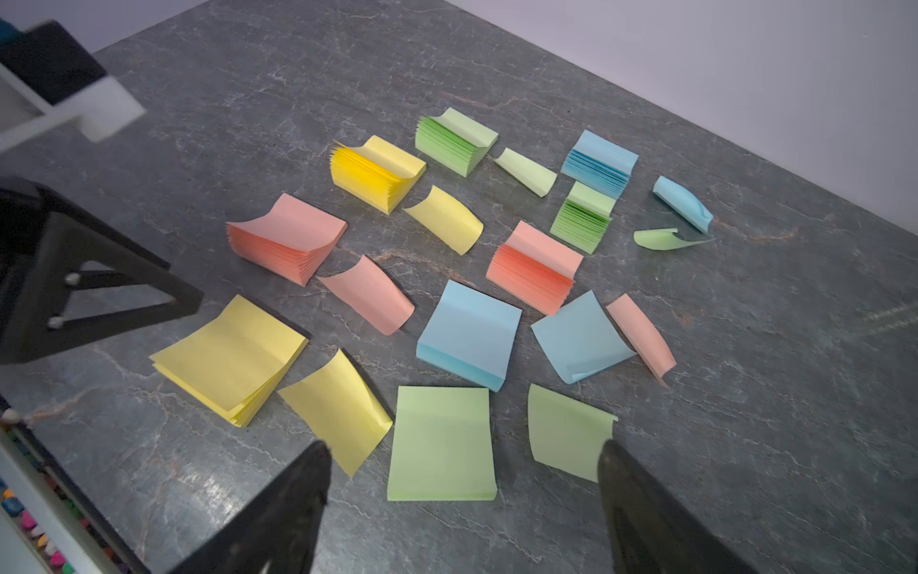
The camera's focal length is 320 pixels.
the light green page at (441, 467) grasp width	8 centimetres.
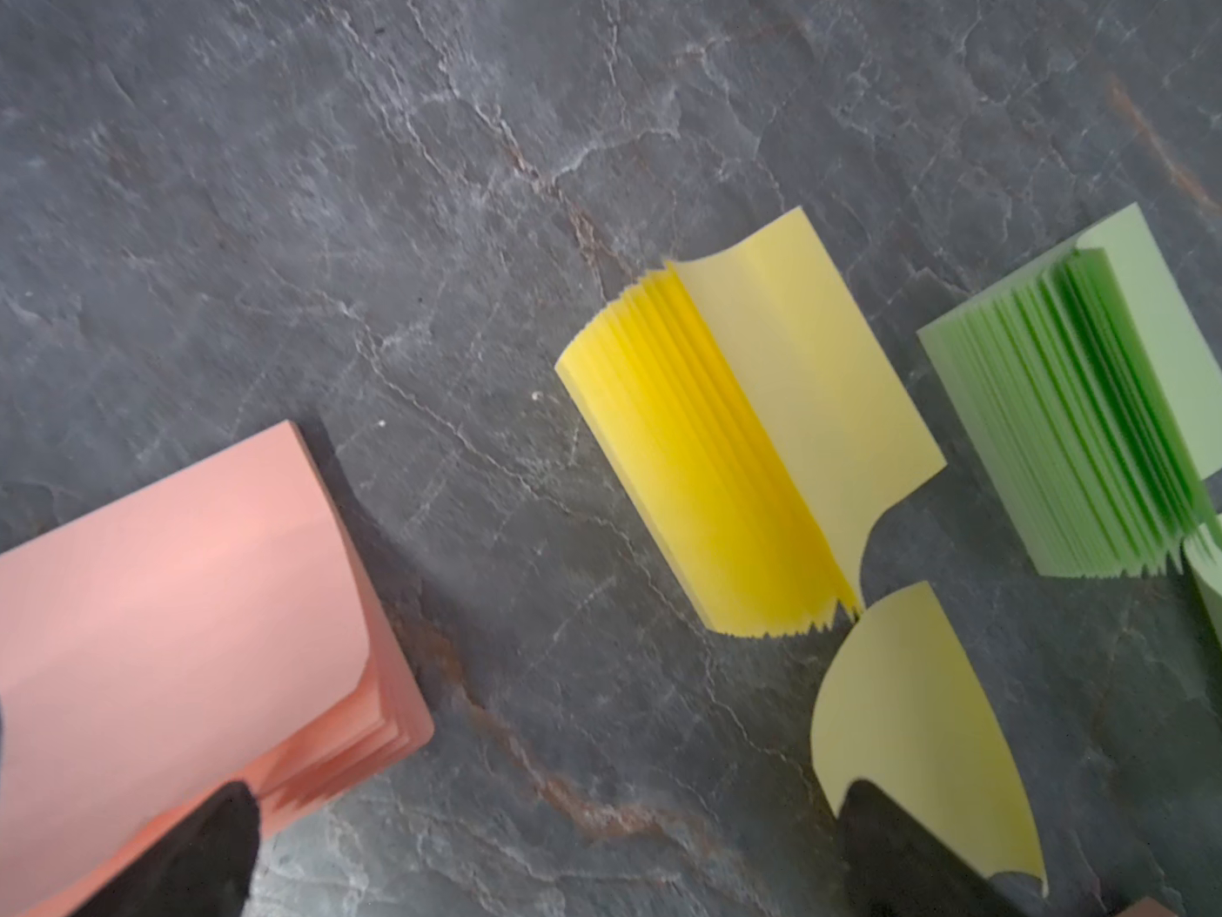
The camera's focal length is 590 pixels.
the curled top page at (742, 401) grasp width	8 centimetres.
